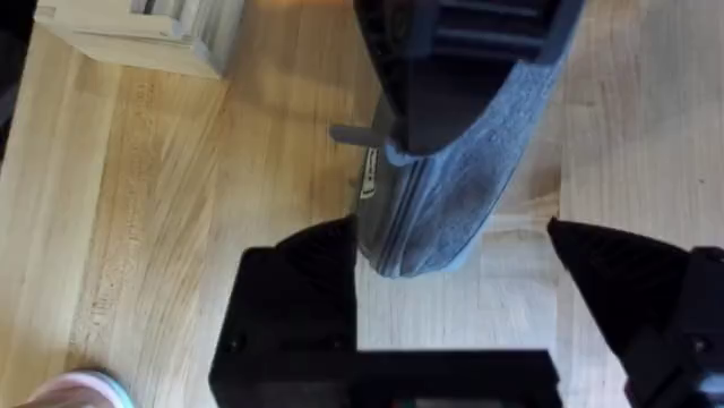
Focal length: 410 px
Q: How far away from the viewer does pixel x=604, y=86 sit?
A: 265 millimeters.
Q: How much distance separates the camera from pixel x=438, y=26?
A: 81 millimeters.
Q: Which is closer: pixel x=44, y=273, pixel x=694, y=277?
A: Pixel x=694, y=277.
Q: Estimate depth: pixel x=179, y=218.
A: 294 millimeters.
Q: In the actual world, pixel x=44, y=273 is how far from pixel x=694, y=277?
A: 378 millimeters.
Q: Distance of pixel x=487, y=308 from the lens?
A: 252 millimeters.
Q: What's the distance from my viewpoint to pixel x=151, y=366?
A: 278 millimeters.
